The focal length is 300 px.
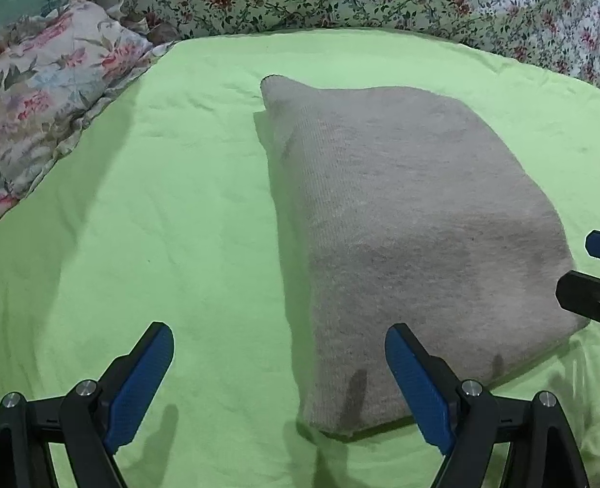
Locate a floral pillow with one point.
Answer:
(32, 97)

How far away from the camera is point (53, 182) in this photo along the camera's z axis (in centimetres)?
29.2

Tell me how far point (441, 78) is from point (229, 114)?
310 mm

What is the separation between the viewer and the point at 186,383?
172mm

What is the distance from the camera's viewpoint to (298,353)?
0.18 metres

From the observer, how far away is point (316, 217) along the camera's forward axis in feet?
0.56

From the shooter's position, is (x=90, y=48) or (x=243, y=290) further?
(x=90, y=48)

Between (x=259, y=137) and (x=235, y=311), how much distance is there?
0.623 ft

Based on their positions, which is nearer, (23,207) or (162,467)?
(162,467)

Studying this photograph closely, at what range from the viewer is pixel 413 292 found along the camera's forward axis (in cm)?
14.9

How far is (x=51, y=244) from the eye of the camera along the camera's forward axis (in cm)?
23.8

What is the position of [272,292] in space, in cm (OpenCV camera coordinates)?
(-1.9, 3.4, 20.8)

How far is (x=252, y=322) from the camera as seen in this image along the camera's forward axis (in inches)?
7.72

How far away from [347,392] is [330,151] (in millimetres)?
146

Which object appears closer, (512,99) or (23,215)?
(23,215)

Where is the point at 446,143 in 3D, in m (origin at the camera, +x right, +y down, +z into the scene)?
(0.120, -0.080, 0.213)

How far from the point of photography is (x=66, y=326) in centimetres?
18.8

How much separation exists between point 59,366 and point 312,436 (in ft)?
0.66
